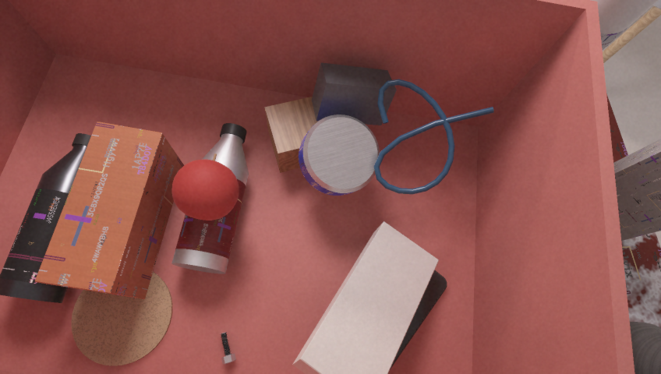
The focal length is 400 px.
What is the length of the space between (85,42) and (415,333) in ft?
1.744

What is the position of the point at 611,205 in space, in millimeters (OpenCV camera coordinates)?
(201, 13, 284)

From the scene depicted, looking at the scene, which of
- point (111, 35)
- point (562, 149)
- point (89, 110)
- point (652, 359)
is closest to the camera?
point (652, 359)

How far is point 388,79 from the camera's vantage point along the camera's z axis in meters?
0.445

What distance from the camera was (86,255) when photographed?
14.30 inches

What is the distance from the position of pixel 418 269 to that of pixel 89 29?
0.474m

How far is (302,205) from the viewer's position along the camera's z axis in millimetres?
491

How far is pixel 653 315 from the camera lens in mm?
485

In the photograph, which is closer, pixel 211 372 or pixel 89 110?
pixel 211 372

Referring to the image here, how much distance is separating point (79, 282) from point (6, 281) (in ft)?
0.300

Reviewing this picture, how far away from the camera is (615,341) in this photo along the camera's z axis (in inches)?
9.97

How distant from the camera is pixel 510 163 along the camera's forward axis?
434 mm

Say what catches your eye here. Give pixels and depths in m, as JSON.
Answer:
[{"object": "block", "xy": [289, 130], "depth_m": 0.456}, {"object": "can", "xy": [338, 155], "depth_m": 0.417}, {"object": "bolt", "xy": [227, 351], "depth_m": 0.424}, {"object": "box", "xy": [114, 213], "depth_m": 0.378}]

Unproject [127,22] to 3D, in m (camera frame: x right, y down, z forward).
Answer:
(-0.229, -0.186, 0.449)

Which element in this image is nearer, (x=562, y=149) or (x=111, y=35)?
(x=562, y=149)

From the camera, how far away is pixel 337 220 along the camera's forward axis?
1.603 ft

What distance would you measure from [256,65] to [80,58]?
0.812 ft

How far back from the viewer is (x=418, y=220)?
19.57 inches
